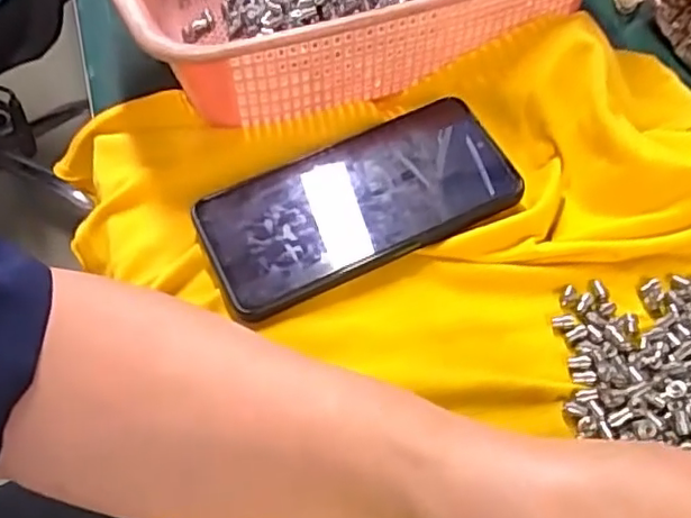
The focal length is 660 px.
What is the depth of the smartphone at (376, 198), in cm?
34.4
